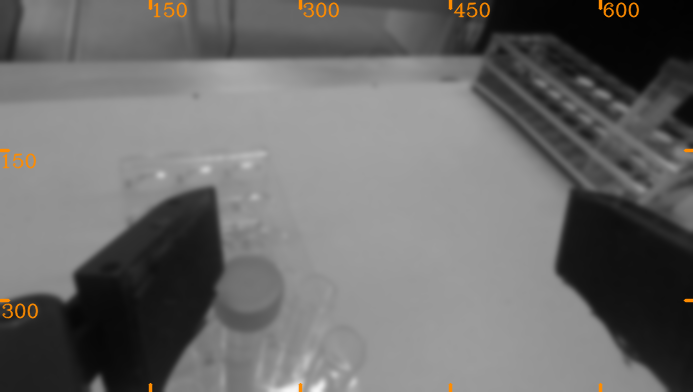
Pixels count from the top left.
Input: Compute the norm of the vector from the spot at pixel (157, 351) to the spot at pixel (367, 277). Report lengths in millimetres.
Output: 208mm
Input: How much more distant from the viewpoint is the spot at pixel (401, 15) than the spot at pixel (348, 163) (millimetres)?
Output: 1836mm
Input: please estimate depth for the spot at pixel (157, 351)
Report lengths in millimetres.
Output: 68mm
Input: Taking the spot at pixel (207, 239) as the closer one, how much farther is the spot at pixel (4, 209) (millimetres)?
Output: 162mm
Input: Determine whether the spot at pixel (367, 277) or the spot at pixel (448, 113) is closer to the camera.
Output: the spot at pixel (367, 277)
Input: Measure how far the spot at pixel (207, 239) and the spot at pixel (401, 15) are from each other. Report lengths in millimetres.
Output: 2362mm
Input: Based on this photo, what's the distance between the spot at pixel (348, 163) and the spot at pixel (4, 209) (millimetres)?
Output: 246mm
